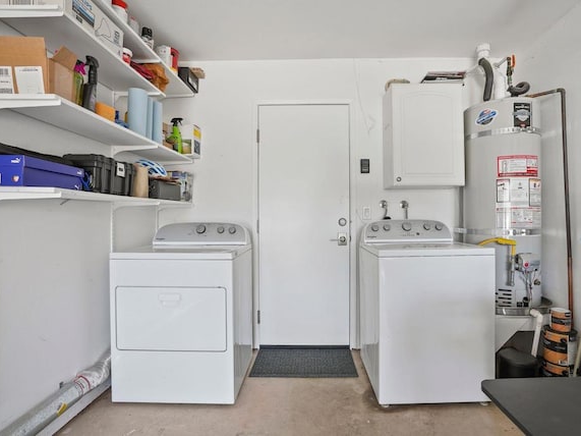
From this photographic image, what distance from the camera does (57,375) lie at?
163 centimetres

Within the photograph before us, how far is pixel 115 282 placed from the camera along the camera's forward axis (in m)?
1.73

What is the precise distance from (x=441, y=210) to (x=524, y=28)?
1392 millimetres

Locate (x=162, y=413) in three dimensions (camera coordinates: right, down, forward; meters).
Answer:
(-0.73, 1.11, 1.71)

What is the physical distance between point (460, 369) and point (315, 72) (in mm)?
2350

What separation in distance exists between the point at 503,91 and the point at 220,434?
284cm

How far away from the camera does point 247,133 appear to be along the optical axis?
2481 millimetres

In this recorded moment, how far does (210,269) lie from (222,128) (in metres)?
1.33

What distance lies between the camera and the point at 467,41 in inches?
84.9

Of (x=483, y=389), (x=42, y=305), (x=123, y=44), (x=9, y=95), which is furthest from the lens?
(x=123, y=44)

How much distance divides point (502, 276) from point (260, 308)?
5.84 ft

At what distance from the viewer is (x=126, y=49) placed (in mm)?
1768

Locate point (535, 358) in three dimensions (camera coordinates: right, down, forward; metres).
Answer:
(1.45, 0.83, 1.67)

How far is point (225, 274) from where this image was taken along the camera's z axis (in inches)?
65.9

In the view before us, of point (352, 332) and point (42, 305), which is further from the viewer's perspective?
point (352, 332)

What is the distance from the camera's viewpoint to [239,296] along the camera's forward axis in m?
1.86

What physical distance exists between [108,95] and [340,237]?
197cm

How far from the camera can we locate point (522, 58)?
2.25 meters

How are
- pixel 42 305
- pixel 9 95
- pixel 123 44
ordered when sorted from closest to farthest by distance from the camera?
pixel 9 95
pixel 42 305
pixel 123 44

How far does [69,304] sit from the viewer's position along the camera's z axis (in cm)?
170

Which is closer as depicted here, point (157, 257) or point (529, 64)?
point (157, 257)

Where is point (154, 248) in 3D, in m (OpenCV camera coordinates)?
(-0.95, 0.21, 2.11)

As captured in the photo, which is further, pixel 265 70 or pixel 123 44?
pixel 265 70
